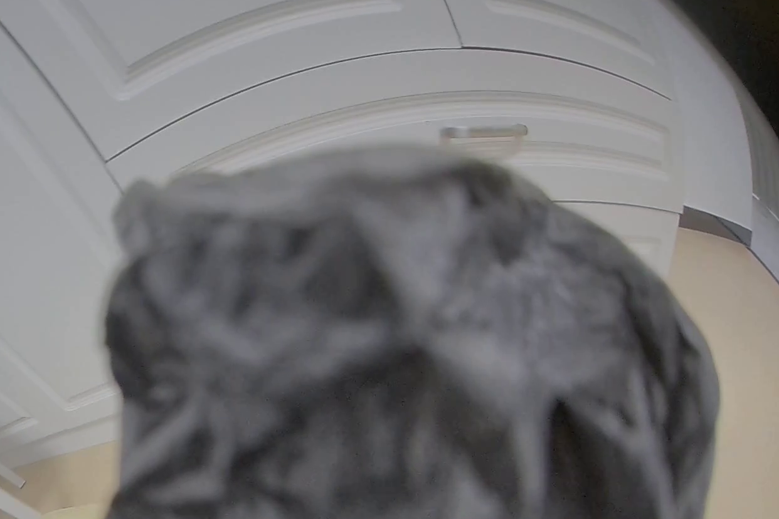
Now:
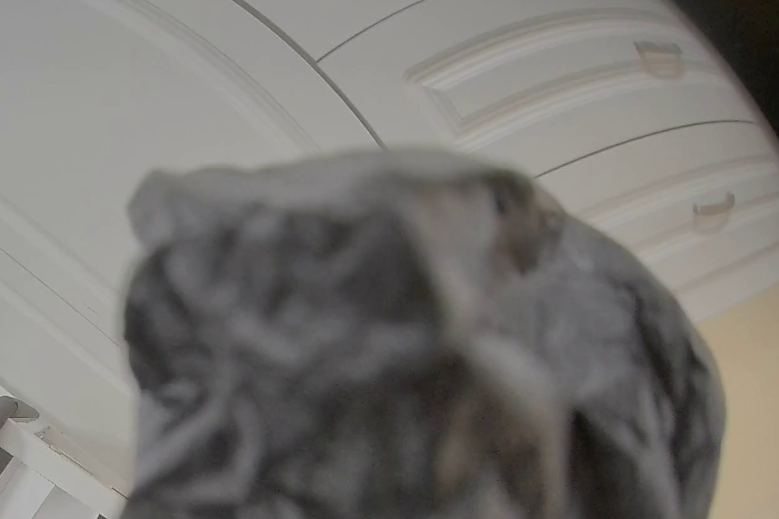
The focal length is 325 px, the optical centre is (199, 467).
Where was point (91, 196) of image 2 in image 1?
out of view
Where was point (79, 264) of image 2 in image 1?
out of view
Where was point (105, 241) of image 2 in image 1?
out of view
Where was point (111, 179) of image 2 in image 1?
out of view
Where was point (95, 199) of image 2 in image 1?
out of view
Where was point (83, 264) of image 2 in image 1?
out of view
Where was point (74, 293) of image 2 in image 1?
out of view
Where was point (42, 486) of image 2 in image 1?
out of view
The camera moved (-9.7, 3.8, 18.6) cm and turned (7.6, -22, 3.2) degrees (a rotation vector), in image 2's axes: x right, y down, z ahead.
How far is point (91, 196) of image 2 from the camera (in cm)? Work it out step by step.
In image 1: out of view, so can't triangulate
Estimated depth ≈ 28.6 cm
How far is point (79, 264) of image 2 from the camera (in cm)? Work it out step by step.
In image 1: out of view, so can't triangulate
Estimated depth ≈ 36.1 cm
